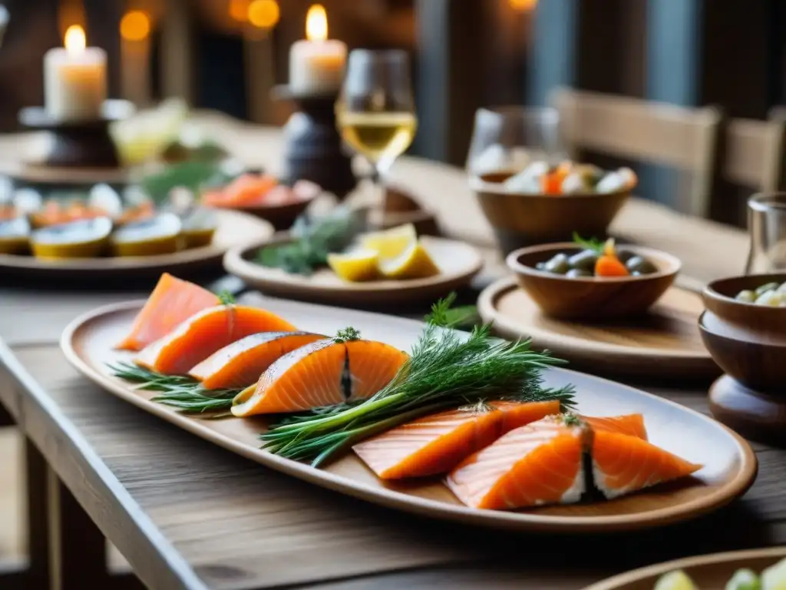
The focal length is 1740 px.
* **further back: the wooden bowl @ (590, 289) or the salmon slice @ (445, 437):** The wooden bowl
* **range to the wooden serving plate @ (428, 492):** 87 cm
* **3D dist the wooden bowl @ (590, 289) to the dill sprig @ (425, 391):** 27 cm
